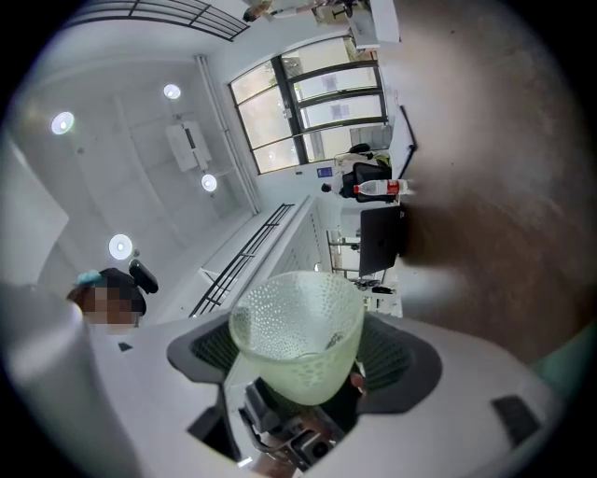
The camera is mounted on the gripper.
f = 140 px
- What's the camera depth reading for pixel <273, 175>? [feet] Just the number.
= 14.4
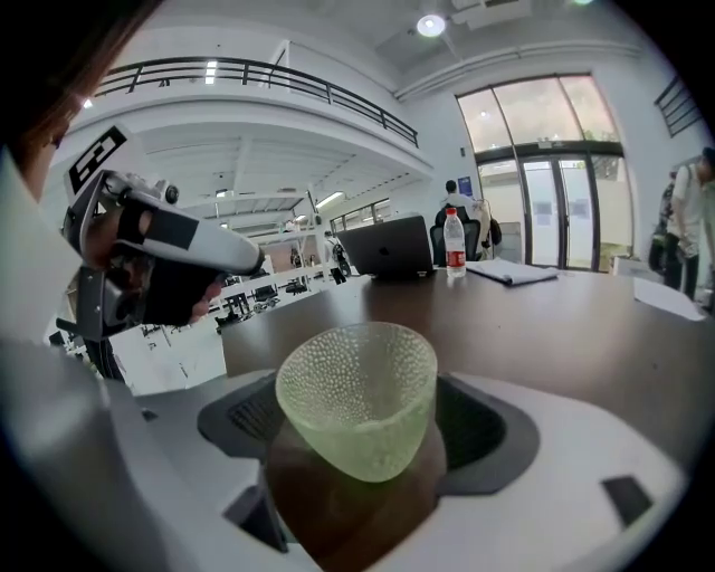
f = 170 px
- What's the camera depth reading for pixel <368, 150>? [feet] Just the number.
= 6.8
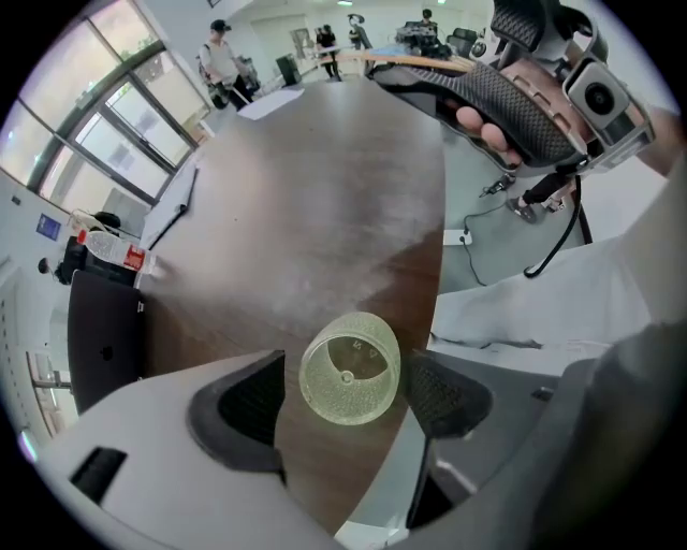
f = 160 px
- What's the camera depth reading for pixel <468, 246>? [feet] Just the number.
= 3.1
